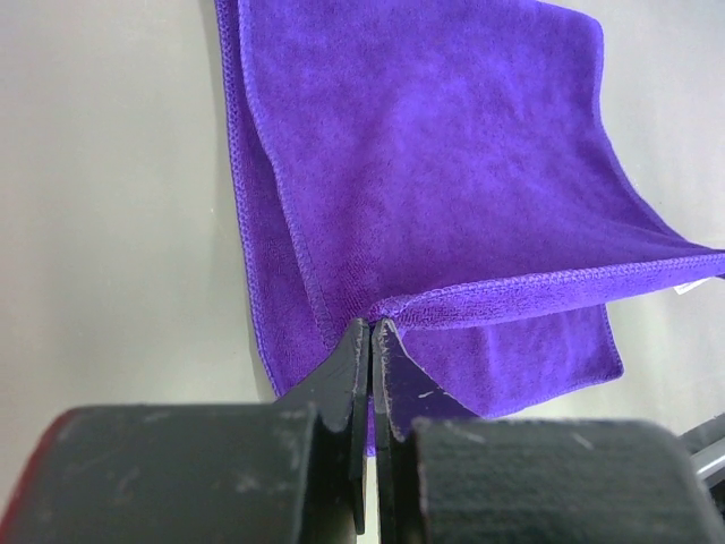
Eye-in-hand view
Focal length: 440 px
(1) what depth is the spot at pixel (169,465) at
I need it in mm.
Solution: Maybe 32 millimeters.
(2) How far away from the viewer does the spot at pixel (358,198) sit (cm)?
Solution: The spot at pixel (358,198) sits about 25.9 centimeters away.
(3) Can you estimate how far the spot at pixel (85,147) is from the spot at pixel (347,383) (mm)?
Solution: Straight line: 182 millimeters.
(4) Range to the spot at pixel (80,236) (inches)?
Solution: Close to 7.7 inches.
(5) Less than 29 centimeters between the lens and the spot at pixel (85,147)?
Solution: yes
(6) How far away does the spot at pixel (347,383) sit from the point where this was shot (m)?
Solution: That's 0.091 meters.
